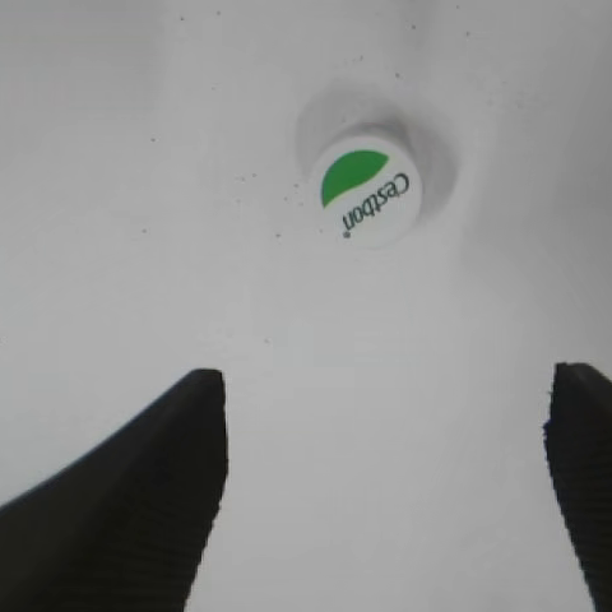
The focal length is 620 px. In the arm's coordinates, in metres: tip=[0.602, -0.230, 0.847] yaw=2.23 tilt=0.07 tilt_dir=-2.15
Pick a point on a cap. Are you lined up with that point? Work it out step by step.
Cap: pixel (364, 191)
Where the gripper would land: (392, 302)
Offset right in the picture: about -0.006 m
Offset up in the picture: about 0.034 m
Picture right, in the arm's axes = (cos(yaw), sin(yaw)) = (cos(2.23), sin(2.23)) = (-0.612, 0.790)
Picture up, in the arm's axes = (-sin(yaw), cos(yaw)) = (-0.790, -0.612)
Move = offset right * picture right + offset up * picture up = -0.006 * (-0.612, 0.790) + 0.034 * (-0.790, -0.612) = (-0.023, -0.026) m
New position = tip + move = (0.602, -0.230) + (-0.023, -0.026) = (0.579, -0.256) m
Distance to move = sqrt((-0.023)^2 + (-0.026)^2) = 0.035 m
Lined up (within 0.02 m)? 0.035 >= 0.02, so no
